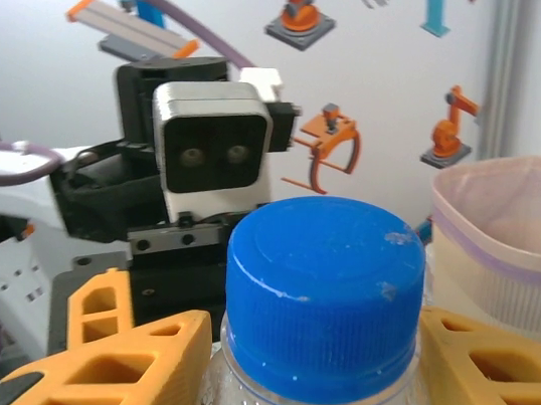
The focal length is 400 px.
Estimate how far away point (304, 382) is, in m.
0.065
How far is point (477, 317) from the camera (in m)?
0.477
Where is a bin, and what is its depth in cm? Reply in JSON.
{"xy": [509, 214], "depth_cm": 61.7}
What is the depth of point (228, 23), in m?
0.651
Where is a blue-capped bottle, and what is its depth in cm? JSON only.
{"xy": [325, 270], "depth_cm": 6.5}
